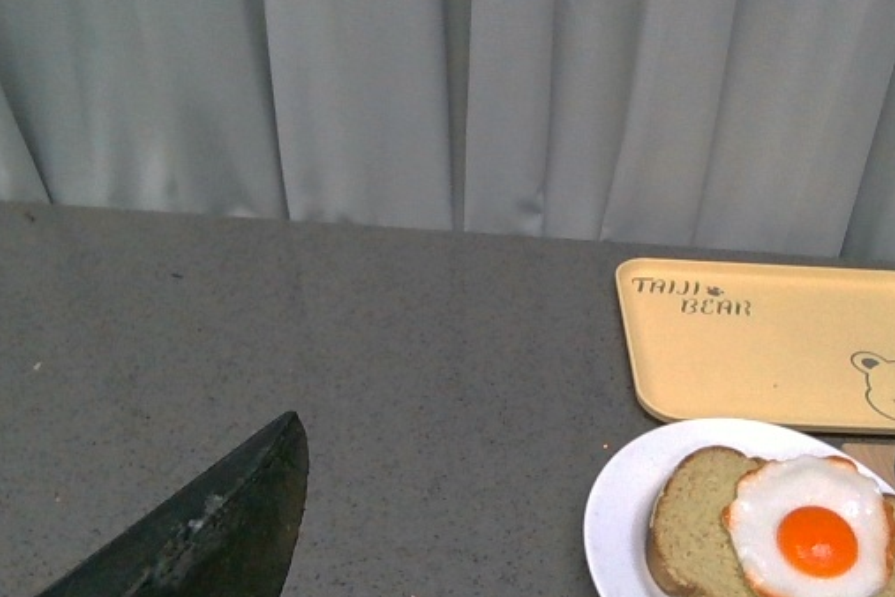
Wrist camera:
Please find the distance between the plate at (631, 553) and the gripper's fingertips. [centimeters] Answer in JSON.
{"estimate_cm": 31.6}

